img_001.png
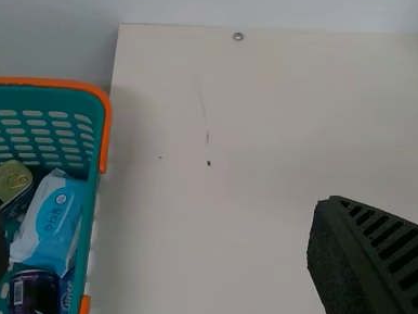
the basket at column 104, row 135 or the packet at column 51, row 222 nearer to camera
The basket.
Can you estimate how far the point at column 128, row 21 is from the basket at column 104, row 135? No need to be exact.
23 centimetres.
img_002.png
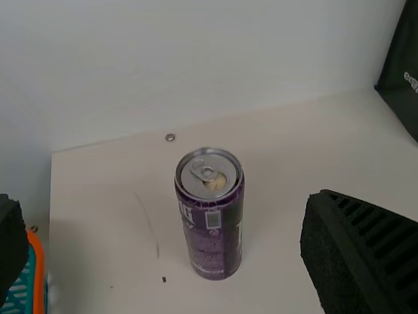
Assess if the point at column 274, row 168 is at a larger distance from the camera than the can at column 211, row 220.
Yes.
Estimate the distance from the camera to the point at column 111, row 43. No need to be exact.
43 centimetres.
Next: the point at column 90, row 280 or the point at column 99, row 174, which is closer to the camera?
The point at column 90, row 280.
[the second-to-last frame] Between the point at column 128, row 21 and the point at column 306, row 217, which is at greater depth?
The point at column 128, row 21.
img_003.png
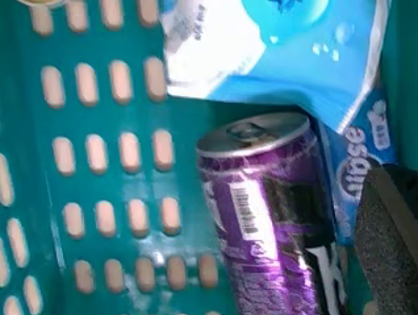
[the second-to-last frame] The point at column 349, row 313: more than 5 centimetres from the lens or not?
Yes.
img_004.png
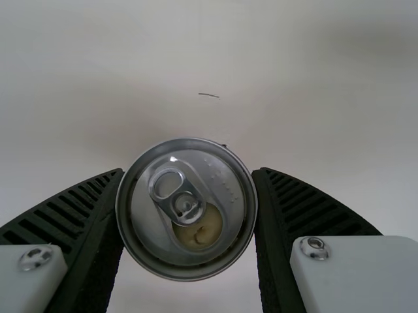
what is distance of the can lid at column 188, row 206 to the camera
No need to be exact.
10 centimetres.
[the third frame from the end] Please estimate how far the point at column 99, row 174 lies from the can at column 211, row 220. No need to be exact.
24 centimetres.
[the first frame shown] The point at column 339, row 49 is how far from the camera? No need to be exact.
60 centimetres.
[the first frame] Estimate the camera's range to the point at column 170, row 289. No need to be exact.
43 centimetres.
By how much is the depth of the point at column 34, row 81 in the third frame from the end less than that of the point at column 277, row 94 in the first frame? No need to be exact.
11 centimetres.
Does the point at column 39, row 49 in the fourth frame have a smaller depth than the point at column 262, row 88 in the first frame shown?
Yes.
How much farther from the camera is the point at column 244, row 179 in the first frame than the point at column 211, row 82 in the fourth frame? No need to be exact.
21 centimetres.
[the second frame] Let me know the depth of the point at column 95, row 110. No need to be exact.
49 centimetres.
